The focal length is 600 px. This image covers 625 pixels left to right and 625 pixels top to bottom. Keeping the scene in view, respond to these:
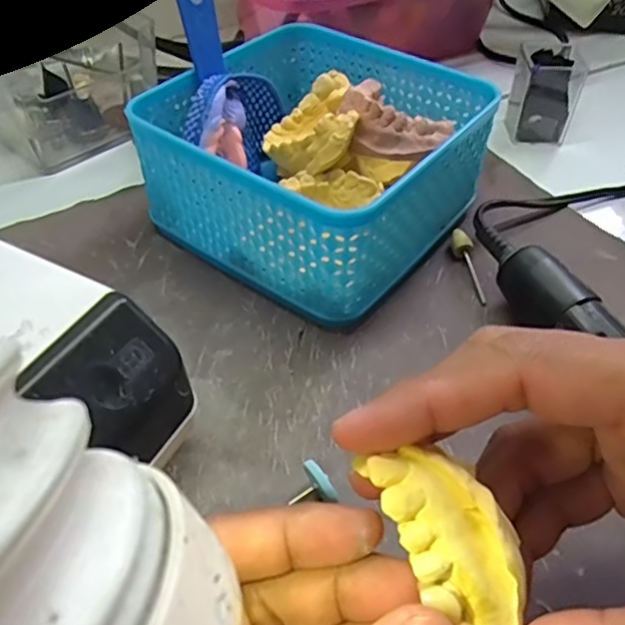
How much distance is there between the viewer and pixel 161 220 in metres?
0.29

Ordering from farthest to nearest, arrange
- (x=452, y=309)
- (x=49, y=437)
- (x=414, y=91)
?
1. (x=414, y=91)
2. (x=452, y=309)
3. (x=49, y=437)

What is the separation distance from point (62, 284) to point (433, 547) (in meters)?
0.13

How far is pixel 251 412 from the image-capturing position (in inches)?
9.16

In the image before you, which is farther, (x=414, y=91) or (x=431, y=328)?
(x=414, y=91)

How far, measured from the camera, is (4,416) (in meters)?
0.06

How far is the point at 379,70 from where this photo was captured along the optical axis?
31.8cm

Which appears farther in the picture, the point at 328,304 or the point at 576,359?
the point at 328,304

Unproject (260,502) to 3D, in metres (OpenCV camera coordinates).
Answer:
(-0.018, 0.066, 0.209)

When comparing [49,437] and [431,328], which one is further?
[431,328]

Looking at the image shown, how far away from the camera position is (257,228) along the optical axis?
0.25m

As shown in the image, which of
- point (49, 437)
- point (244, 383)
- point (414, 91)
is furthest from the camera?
point (414, 91)

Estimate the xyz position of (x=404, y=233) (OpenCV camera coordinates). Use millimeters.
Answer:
(40, -34, 258)

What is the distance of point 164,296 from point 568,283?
175 mm

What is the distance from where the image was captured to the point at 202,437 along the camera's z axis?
0.736 feet

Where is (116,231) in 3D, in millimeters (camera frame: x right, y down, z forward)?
(-99, -41, 305)

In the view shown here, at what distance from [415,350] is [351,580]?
12.7 centimetres

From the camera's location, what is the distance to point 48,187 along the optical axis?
33.4cm

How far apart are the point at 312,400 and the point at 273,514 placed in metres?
0.10

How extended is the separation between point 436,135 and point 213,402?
0.16 metres

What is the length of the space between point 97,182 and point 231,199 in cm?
12.3

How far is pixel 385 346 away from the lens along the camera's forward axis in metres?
0.26

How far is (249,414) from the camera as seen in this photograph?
0.761ft
